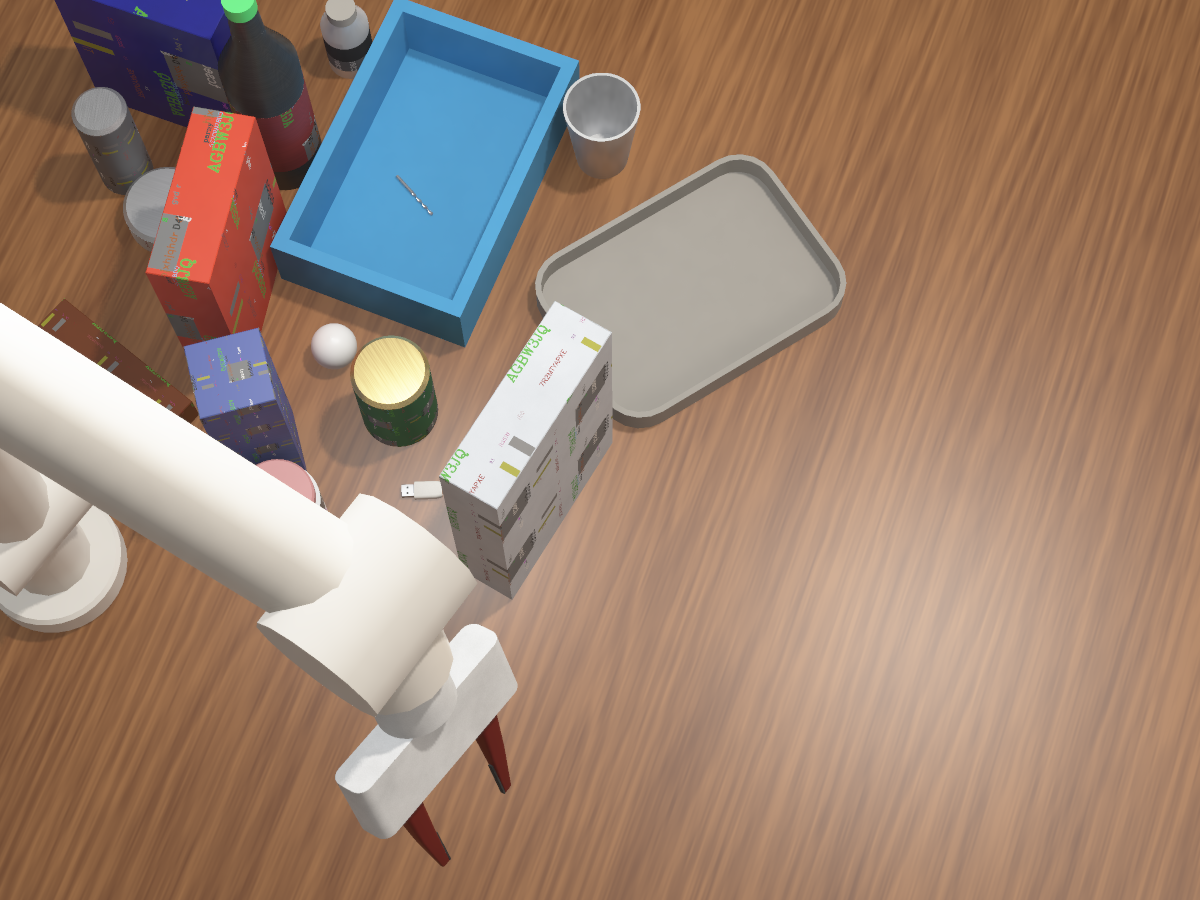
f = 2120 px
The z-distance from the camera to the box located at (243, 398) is 1.8 m.
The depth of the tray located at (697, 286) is 2.1 m.
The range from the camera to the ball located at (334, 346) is 2.0 m.
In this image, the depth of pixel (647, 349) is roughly 2.1 m.
